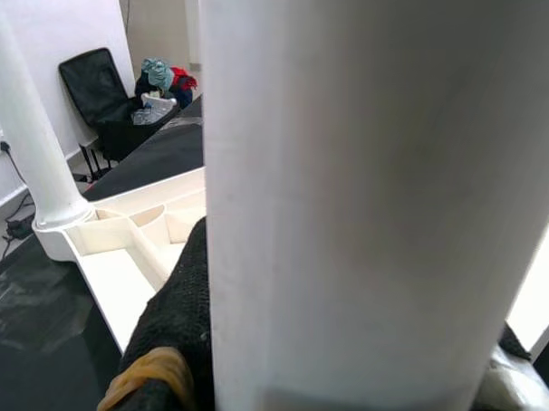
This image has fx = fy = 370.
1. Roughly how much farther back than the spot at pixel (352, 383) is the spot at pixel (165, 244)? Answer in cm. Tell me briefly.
Around 29.4 cm, I think.
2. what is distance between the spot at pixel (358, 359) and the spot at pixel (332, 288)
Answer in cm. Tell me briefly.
1.4 cm or so.
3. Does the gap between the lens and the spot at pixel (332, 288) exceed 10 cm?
no
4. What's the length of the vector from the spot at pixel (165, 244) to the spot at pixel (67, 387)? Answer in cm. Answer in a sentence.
The distance is about 14.8 cm.
